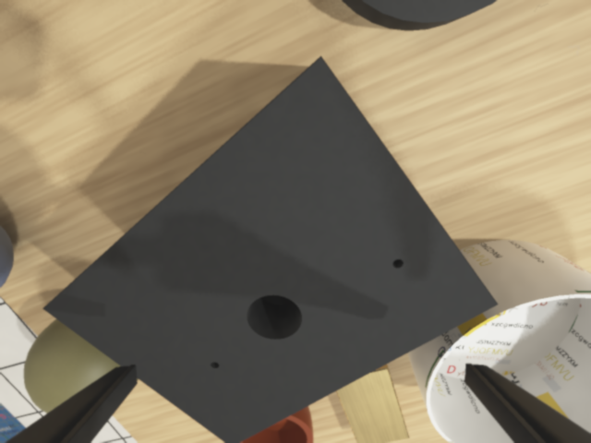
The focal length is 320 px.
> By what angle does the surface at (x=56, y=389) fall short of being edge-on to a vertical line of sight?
68 deg
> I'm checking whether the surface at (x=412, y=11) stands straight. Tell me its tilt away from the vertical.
90 deg
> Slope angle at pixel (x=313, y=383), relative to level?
0 deg
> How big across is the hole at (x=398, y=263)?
0.4 cm
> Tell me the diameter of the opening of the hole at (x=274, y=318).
2.4 cm
